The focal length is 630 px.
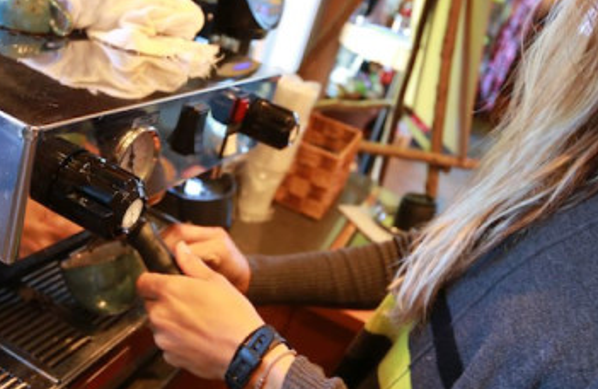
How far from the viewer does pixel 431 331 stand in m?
0.77

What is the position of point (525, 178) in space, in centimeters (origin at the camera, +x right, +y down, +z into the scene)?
(28, -2, 79)

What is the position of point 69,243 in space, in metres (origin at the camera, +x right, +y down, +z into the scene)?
(-0.29, 0.06, 0.79)

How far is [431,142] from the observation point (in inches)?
80.5

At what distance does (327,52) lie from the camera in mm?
2388

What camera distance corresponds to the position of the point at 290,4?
10.2 feet

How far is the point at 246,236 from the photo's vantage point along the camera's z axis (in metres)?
1.38

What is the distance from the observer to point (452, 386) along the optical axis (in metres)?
0.69

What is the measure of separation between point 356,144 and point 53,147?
1.22 metres

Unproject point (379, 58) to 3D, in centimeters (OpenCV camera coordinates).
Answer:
(28, -49, 225)

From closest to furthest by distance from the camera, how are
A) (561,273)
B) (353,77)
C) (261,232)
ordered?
(561,273)
(261,232)
(353,77)

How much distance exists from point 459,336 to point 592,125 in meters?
0.30

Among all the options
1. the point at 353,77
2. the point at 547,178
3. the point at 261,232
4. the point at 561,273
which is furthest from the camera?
the point at 353,77

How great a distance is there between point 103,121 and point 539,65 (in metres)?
0.60

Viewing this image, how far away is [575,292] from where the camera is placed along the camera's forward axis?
2.04 ft

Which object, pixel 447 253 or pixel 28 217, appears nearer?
pixel 28 217

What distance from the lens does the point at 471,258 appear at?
0.77 m

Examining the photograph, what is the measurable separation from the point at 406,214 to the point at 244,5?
689mm

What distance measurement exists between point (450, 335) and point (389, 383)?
118 millimetres

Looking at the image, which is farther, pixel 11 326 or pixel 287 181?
pixel 287 181

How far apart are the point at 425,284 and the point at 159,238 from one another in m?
0.33

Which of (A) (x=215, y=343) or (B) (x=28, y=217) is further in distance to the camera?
(A) (x=215, y=343)

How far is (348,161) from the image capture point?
1.62 m
